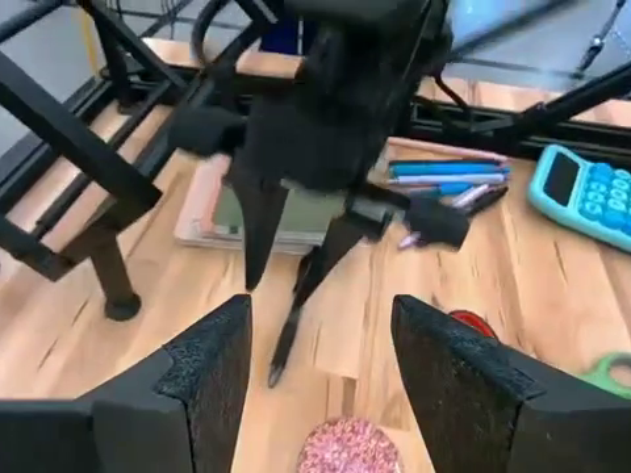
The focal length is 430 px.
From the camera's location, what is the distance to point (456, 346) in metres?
0.077

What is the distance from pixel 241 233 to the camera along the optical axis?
38.2 cm

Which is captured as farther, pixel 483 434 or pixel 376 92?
pixel 376 92

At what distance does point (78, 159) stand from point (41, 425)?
0.752ft

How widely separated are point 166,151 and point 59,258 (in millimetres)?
112

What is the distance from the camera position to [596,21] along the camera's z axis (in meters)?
2.474

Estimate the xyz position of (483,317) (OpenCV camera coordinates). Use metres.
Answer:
(0.143, 0.069, 0.372)

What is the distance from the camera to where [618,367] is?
1.152ft

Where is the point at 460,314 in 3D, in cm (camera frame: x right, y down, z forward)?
(12.2, 6.6, 36.8)

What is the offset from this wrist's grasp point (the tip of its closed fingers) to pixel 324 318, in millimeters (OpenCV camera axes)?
(4, 49, 248)

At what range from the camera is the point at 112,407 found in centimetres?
3.7

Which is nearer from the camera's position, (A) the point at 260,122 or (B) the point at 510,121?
(A) the point at 260,122

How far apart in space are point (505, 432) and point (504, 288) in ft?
1.191

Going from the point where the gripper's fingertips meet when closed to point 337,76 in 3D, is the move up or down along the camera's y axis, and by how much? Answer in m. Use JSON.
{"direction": "up", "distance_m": 0.103}

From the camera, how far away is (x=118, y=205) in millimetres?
246

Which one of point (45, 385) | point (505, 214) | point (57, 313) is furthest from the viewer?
point (505, 214)

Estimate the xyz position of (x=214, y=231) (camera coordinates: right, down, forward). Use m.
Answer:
(-0.092, -0.004, 0.382)

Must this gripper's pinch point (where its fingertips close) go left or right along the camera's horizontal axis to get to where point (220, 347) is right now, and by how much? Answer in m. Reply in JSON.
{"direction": "left", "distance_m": 0.020}

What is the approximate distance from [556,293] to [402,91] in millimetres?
268

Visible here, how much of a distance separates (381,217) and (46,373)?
0.270m

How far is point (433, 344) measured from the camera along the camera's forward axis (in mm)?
85

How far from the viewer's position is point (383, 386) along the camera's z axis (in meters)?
0.322

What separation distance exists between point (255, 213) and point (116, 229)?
9.2 cm

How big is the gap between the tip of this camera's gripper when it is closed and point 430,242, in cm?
13.9

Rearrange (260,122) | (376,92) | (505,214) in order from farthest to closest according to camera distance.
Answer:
(505,214)
(376,92)
(260,122)

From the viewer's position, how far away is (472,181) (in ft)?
1.586
